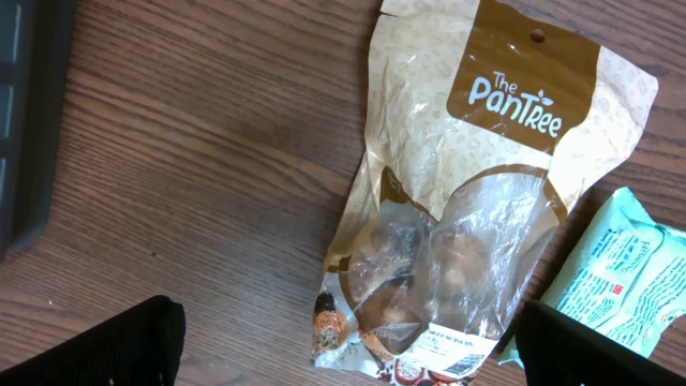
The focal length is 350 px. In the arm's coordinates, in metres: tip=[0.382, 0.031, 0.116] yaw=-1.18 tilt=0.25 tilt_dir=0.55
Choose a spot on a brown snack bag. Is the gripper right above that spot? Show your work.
Brown snack bag: pixel (508, 108)
Where the gripper would land: (350, 211)
Gap right in the image ≈ 0.074 m
Gap up in the image ≈ 0.059 m
Image right, in the arm's axes = (cos(yaw), sin(yaw)) = (cos(-1.18), sin(-1.18)) = (0.381, -0.925)
Image up, in the arm's axes = (-sin(yaw), cos(yaw)) = (0.925, 0.381)
Move = gap right * image right + gap up * image up = 0.074 * (0.381, -0.925) + 0.059 * (0.925, 0.381) = (0.083, -0.046) m
New position = tip + move = (0.382, 0.031) + (0.083, -0.046) = (0.465, -0.015) m
Length of the move = sqrt(0.083^2 + (-0.046)^2) = 0.095 m
Lined up (within 0.02 m)? 0.095 >= 0.02, so no
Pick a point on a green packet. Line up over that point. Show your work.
Green packet: pixel (617, 287)
Where the gripper would land: (350, 211)
Gap right in the image ≈ 0.149 m
Gap up in the image ≈ -0.037 m
Image right, in the arm's axes = (cos(yaw), sin(yaw)) = (cos(-1.18), sin(-1.18)) = (0.381, -0.925)
Image up, in the arm's axes = (-sin(yaw), cos(yaw)) = (0.925, 0.381)
Move = gap right * image right + gap up * image up = 0.149 * (0.381, -0.925) + (-0.037) * (0.925, 0.381) = (0.023, -0.152) m
New position = tip + move = (0.382, 0.031) + (0.023, -0.152) = (0.405, -0.121) m
Length of the move = sqrt(0.023^2 + (-0.152)^2) = 0.154 m
Lined up already (within 0.02 m)? 0.154 >= 0.02, so no
